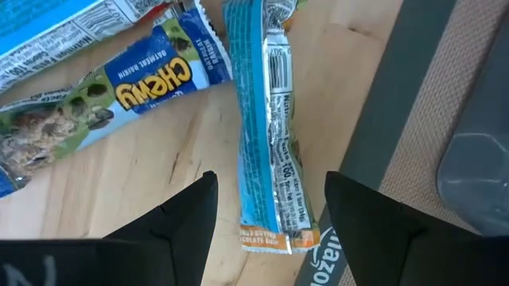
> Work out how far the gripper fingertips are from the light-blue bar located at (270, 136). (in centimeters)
Around 2.1 centimeters, I'd say.
